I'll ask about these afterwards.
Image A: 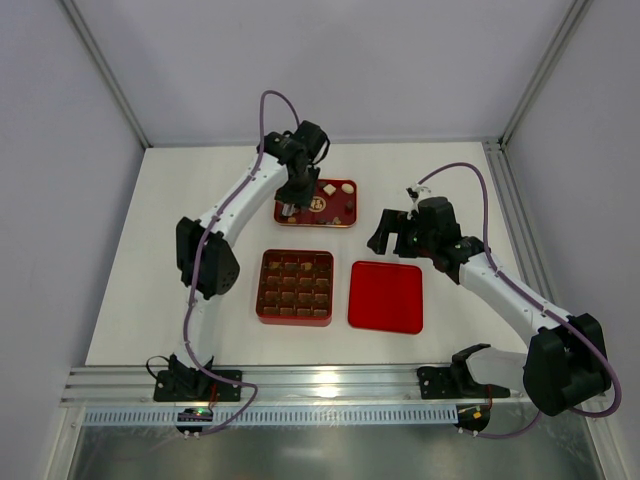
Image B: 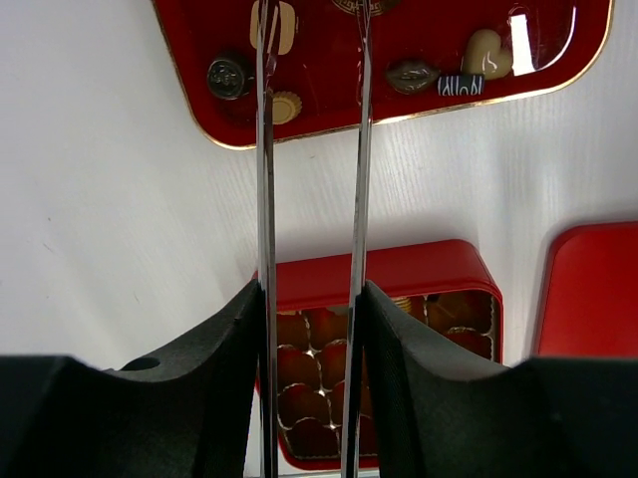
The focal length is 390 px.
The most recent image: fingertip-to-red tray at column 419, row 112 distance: 13.9 centimetres
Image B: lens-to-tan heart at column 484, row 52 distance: 21.9 centimetres
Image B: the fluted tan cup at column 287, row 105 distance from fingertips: 13.4 centimetres
